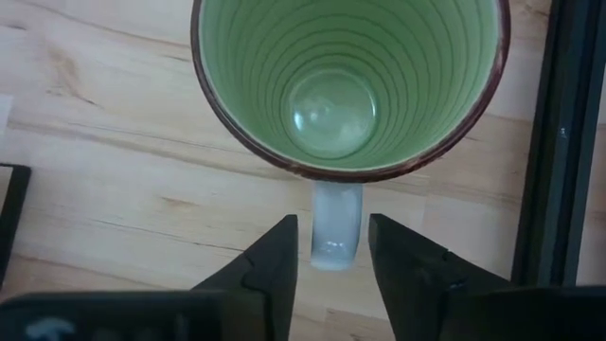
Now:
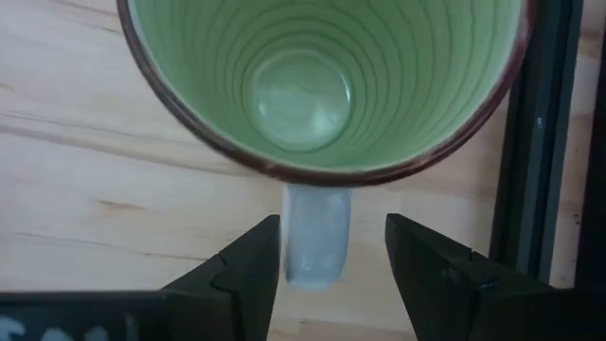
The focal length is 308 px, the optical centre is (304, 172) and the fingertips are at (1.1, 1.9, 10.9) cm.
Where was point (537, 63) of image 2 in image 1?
[562, 73]
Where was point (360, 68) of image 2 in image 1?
[384, 85]
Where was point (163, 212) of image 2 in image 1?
[211, 208]
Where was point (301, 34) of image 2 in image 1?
[332, 56]
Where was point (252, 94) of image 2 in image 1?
[289, 109]
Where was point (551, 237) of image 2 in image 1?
[577, 245]
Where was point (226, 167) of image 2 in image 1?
[265, 171]
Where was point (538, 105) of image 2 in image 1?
[561, 115]
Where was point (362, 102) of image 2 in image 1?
[385, 117]
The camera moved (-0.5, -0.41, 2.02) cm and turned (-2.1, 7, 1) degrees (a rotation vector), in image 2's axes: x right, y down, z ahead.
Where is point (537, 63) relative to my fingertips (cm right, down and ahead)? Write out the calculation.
Same point in image 1: (562, 73)
Lens distortion: small
Corrected for the turn = (562, 73) rotated by (2.1, -7, -1) degrees = (505, 66)
Parallax in x = 505 - 537 = -32 px
Pixels from centre = 505 - 304 = 201 px
Depth = (focal length · move right - pixels from centre · move ahead) / parallax = (308 · (-0.5) - 201 · 2.02) / (-32) = (-154 - 406.02) / (-32) = -560.02 / (-32) = 17.5 cm
Right of the camera ≈ 13.4 cm
Down from the camera ≈ -6.2 cm
From the fingertips = (right, down, depth) - fingertips = (13.4, -6.2, 17.5) - (1.1, 1.9, 10.9) = (12.3, -8.1, 6.6) cm
Between the fingers? no
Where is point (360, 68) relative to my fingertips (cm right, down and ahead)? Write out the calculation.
Same point in image 1: (384, 85)
Lens distortion: small
Corrected for the turn = (384, 85) rotated by (2.1, -7, -1) degrees = (344, 74)
Parallax in x = 344 - 360 = -16 px
Pixels from centre = 344 - 304 = 40 px
Depth = (focal length · move right - pixels from centre · move ahead) / parallax = (308 · (-0.5) - 40 · 2.02) / (-16) = (-154 - 80.8) / (-16) = -234.8 / (-16) = 14.7 cm
Right of the camera = (x - centre x) · depth / focal length = (360 - 304) · 14.7 / 308 = 2.7 cm
Down from the camera = (y - centre y) · depth / focal length = (68 - 172) · 14.7 / 308 = -5.0 cm
From the fingertips = (right, down, depth) - fingertips = (2.7, -5.0, 14.7) - (1.1, 1.9, 10.9) = (1.6, -6.9, 3.8) cm
Between the fingers? no
